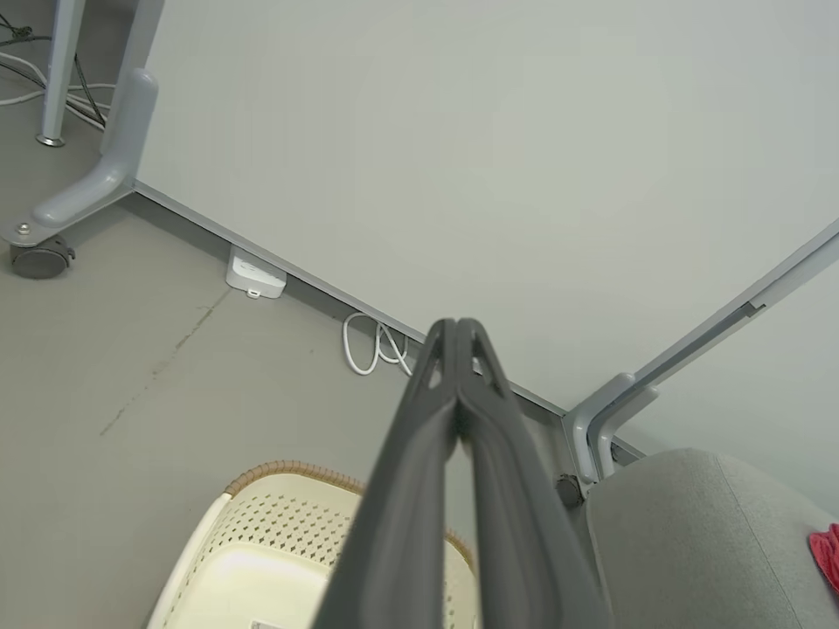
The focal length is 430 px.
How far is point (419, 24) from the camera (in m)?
0.53
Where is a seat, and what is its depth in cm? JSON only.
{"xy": [695, 534], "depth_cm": 53.5}
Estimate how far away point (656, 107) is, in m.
0.58
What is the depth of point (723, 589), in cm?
47.6
